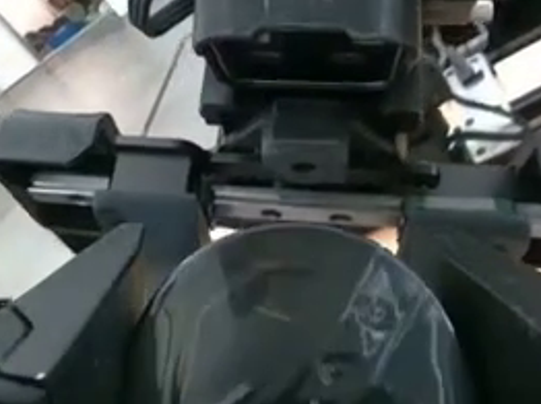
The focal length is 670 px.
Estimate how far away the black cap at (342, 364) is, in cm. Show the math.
Actual size ≈ 4.0 cm
Endpoints: (131, 364), (463, 364)
Size in pixels = 463 - 131 = 332 px
Distance = focal length · actual size / size in pixels = 670 · 4.0 / 332 = 8.1 cm
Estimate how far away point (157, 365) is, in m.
0.08
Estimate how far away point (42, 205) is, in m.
0.19
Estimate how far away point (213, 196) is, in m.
0.18
